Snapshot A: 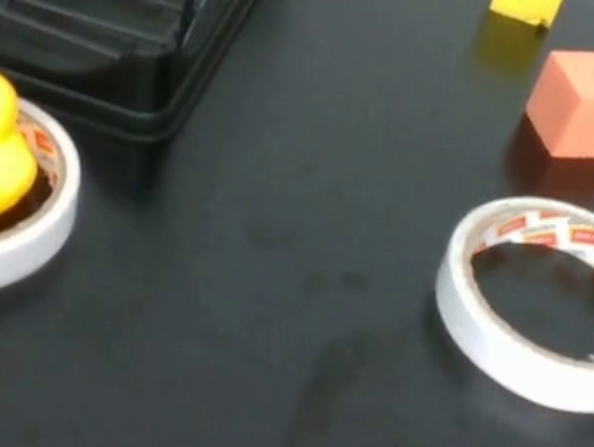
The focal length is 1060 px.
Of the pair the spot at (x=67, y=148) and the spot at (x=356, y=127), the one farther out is the spot at (x=356, y=127).
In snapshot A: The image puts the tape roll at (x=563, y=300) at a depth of 0.427 m.
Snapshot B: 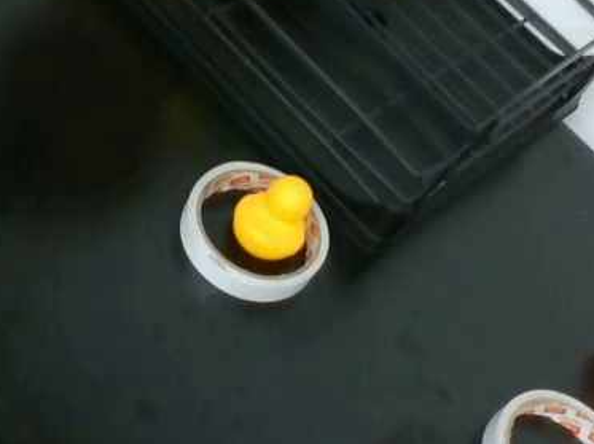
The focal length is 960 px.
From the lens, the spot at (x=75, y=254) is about 0.550 m away.
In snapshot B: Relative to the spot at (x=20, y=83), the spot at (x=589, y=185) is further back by 0.168 m.
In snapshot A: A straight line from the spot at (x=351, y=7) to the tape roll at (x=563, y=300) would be 0.204 m long.
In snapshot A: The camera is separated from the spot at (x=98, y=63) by 0.427 m.
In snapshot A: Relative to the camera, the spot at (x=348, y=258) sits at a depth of 0.417 m.
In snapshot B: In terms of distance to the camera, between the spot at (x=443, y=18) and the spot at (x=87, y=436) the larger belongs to the spot at (x=443, y=18).
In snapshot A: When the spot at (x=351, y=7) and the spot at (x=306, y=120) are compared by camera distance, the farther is the spot at (x=351, y=7).
